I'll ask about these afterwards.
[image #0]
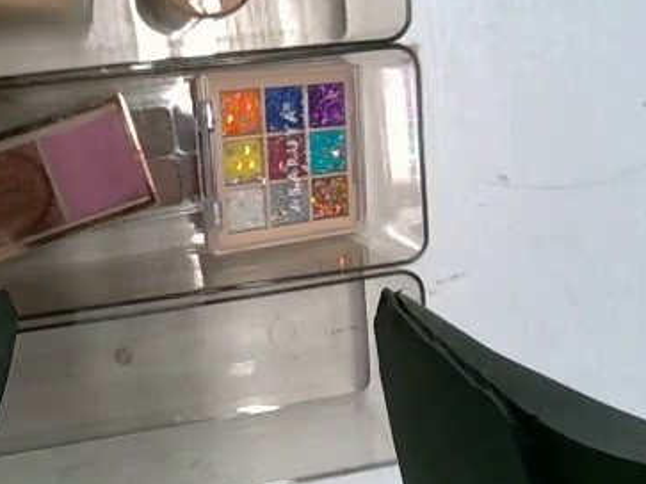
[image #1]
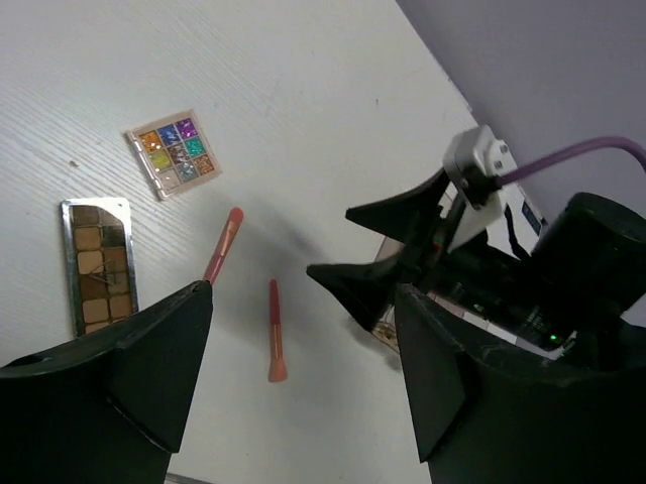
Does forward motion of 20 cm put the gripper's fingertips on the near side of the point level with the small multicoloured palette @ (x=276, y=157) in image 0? No
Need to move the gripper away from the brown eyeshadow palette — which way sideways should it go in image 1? right
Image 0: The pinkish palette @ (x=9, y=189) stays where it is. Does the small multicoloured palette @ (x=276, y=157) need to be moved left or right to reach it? left
